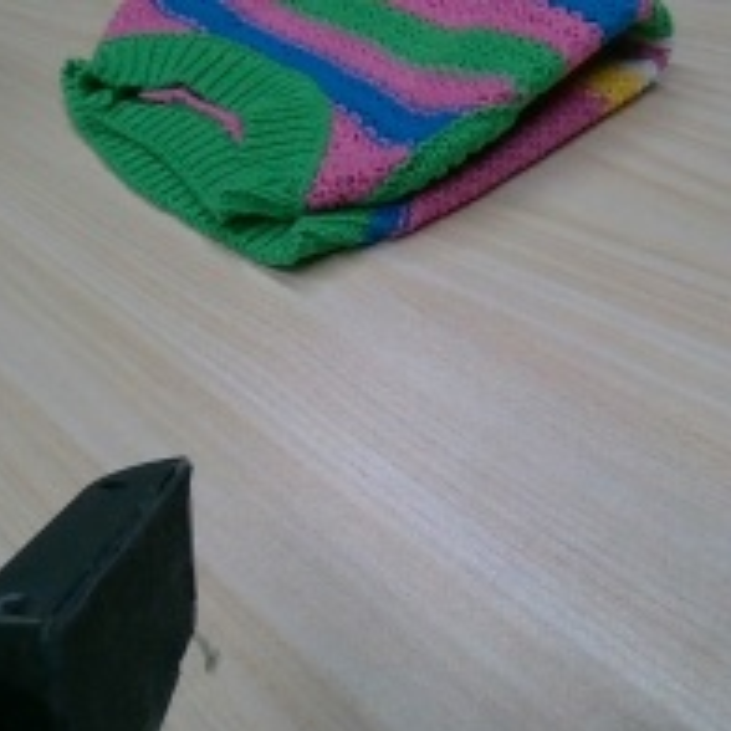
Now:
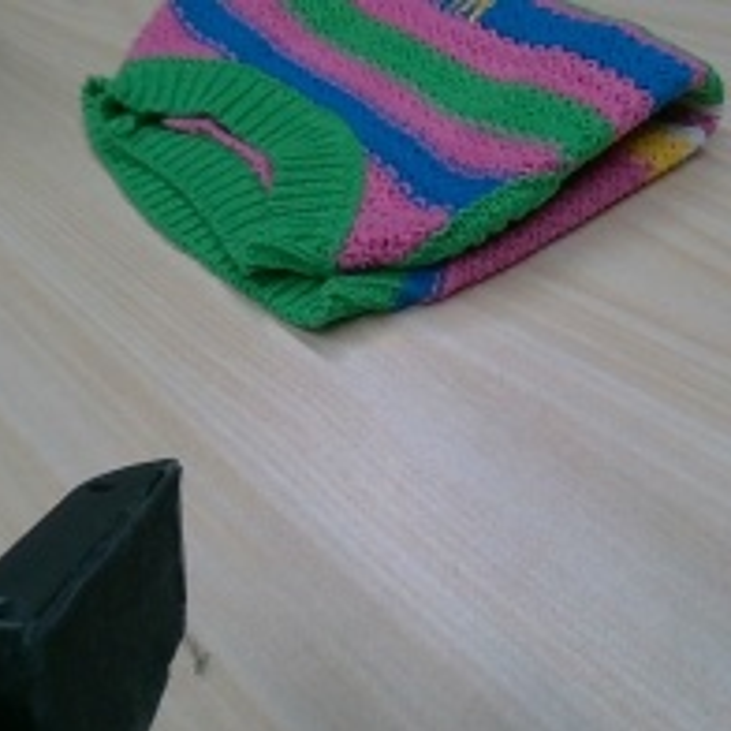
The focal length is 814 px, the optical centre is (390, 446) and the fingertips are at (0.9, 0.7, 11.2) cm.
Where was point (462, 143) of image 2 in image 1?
[422, 87]
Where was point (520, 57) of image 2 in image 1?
[474, 5]
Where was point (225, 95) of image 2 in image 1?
[197, 64]
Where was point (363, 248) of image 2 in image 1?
[330, 186]
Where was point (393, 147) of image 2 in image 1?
[357, 96]
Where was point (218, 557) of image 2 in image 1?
[222, 502]
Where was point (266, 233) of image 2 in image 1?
[238, 181]
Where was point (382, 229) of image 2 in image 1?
[346, 167]
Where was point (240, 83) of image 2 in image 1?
[211, 53]
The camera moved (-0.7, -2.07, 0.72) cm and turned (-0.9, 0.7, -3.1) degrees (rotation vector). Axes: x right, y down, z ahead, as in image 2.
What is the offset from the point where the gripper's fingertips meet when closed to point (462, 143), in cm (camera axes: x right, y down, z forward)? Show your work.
In image 1: (422, 87)
Lens distortion: small
Corrected for the turn = (422, 87) rotated by (0.9, -0.7, 3.1) degrees = (432, 74)
Parallax in y = 74 − 143 = -69 px
Pixels from centre = 74 − 446 = -372 px
Depth = (focal length × move down − pixels from centre × move ahead) ÷ parallax = (814 × (-2.07) − (-372) × 0.72) ÷ (-69) = (-1684.98 − (-267.84)) ÷ (-69) = -1417.14 ÷ (-69) = 20.5 cm
Right of the camera = (x − centre x) × depth ÷ focal length = (462 − 390) × 20.5 ÷ 814 = 1.8 cm
Down from the camera = (y − centre y) × depth ÷ focal length = (143 − 446) × 20.5 ÷ 814 = -7.6 cm
Offset = (right, down, depth) − fingertips = (1.8, -7.6, 20.5) − (0.9, 0.7, 11.2) = (0.9, -8.3, 9.3) cm
Between the fingers? no
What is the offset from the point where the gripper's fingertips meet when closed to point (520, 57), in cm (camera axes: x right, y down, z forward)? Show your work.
In image 1: (474, 5)
Lens distortion: small
Corrected for the turn = (474, 5) rotated by (0.9, -0.7, 3.1) degrees = (489, -6)
Parallax in y = -6 − 57 = -63 px
Pixels from centre = -6 − 446 = -452 px
Depth = (focal length × move down − pixels from centre × move ahead) ÷ parallax = (814 × (-2.07) − (-452) × 0.72) ÷ (-63) = (-1684.98 − (-325.44)) ÷ (-63) = -1359.54 ÷ (-63) = 21.6 cm
Right of the camera = (x − centre x) × depth ÷ focal length = (520 − 390) × 21.6 ÷ 814 = 3.4 cm
Down from the camera = (y − centre y) × depth ÷ focal length = (57 − 446) × 21.6 ÷ 814 = -10.3 cm
Offset = (right, down, depth) − fingertips = (3.4, -10.3, 21.6) − (0.9, 0.7, 11.2) = (2.5, -11.0, 10.4) cm
Between the fingers? no
